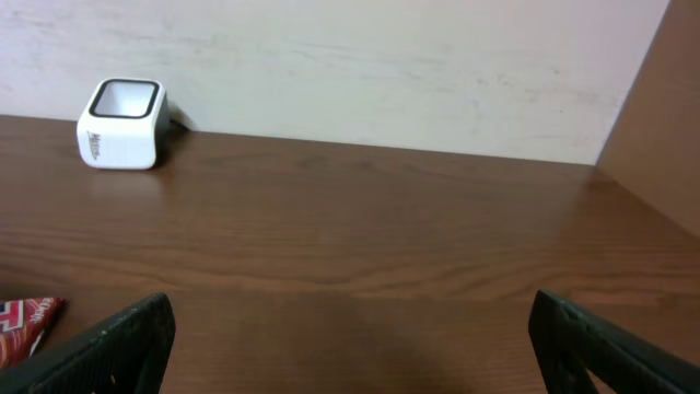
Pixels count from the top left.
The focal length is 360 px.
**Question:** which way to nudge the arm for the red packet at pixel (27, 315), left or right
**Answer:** left

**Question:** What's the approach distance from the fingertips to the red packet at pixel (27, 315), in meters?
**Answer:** 0.110

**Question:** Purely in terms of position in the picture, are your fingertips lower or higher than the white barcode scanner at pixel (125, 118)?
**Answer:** lower

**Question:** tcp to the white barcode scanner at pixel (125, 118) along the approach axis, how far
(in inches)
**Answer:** 13.8

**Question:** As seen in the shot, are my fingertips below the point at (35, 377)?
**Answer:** no

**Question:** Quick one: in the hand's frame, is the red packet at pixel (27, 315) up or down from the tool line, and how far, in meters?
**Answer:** down by 0.102

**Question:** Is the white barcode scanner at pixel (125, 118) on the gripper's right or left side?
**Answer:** left

